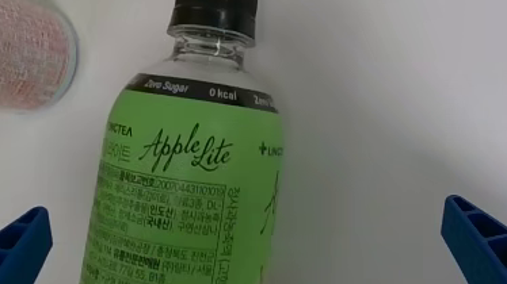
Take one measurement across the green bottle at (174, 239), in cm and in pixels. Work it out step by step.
Real size: about 6.0 cm
Edges: (89, 226), (268, 255)
Apparent size = sqrt((268 - 89)^2 + (255 - 226)^2) = 181 px
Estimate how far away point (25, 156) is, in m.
0.252
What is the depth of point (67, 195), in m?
0.242
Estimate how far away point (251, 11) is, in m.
0.192
